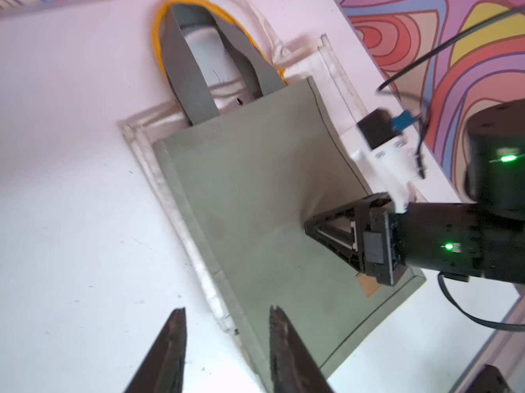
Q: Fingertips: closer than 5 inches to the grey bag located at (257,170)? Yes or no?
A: No.
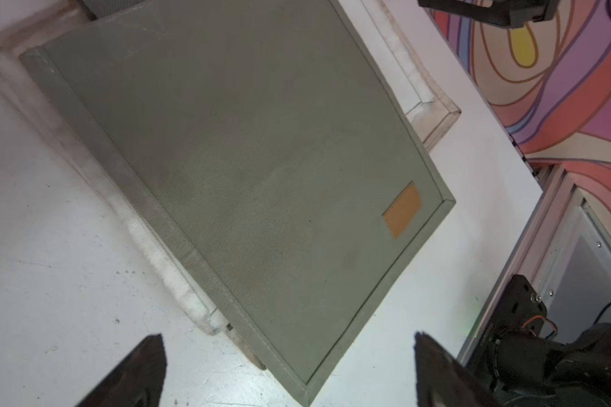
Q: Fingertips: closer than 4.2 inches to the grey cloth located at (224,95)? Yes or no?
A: No.
